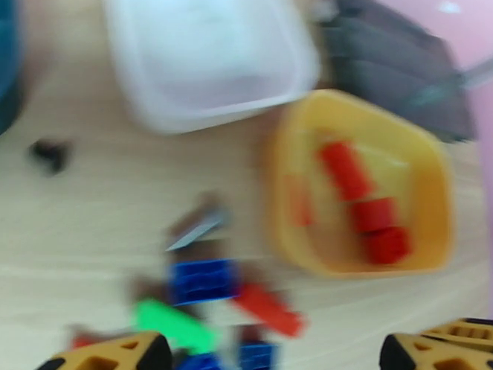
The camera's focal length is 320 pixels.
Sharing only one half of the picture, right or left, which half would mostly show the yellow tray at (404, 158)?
right
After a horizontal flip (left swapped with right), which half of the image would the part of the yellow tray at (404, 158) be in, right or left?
left
